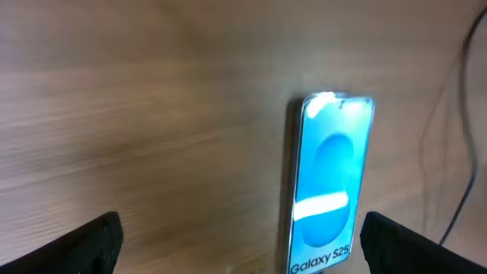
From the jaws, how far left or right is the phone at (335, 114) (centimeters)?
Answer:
6.6 centimeters to the right.
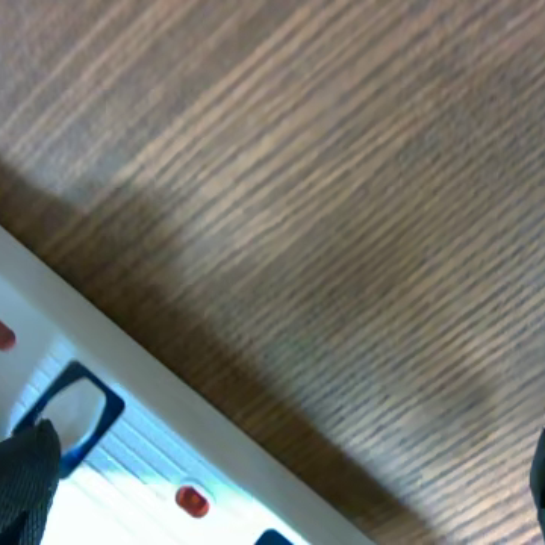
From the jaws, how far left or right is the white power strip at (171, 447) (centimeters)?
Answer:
2.6 centimeters to the left.
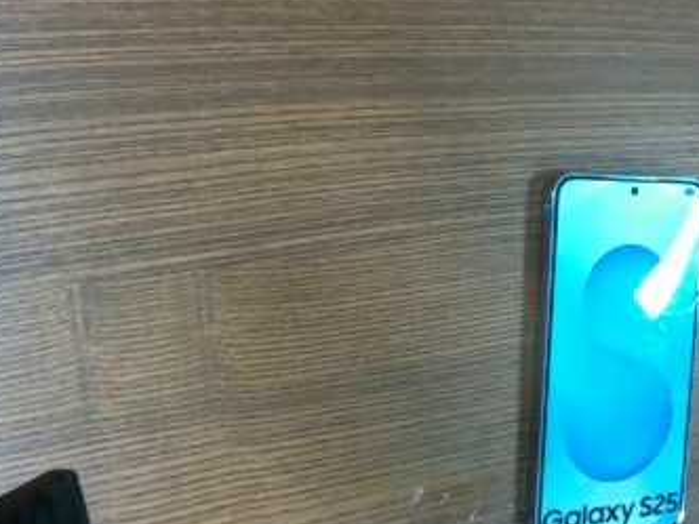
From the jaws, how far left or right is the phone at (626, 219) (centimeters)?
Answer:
7.7 centimeters to the right.
